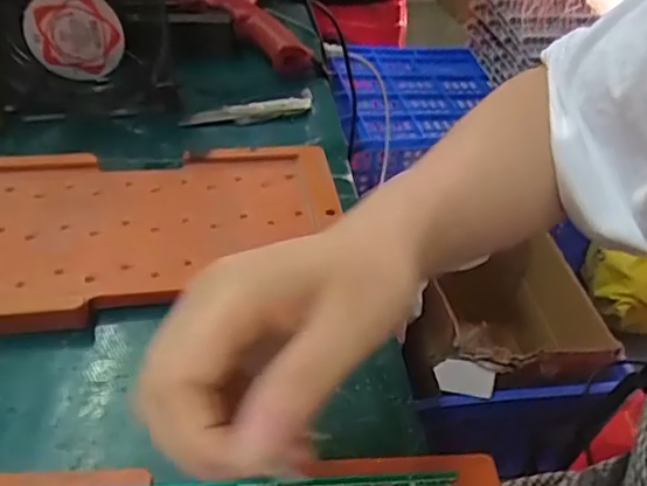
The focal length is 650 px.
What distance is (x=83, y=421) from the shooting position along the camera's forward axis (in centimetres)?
30.3

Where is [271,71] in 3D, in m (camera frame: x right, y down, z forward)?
(-0.040, -0.135, 0.565)

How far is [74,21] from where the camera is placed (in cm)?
46.2

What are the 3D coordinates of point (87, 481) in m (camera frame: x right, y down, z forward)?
(-0.096, 0.098, 0.262)

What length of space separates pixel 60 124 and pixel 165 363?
35.3cm

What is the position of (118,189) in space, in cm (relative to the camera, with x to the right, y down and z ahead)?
(-12.4, -3.0, 42.1)

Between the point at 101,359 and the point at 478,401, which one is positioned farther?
the point at 478,401

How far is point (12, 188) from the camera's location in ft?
1.366

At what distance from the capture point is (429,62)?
4.589ft

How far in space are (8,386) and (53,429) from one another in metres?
0.036

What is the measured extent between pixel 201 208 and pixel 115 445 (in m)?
0.167

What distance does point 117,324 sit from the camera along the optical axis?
1.155 feet

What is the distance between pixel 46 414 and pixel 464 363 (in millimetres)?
701

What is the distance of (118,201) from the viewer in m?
0.413

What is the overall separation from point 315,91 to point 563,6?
96.5 cm

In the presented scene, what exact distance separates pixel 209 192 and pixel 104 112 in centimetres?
13.3

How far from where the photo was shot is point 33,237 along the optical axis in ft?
1.258

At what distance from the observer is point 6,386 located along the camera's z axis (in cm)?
31.8

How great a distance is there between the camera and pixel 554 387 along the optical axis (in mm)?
924
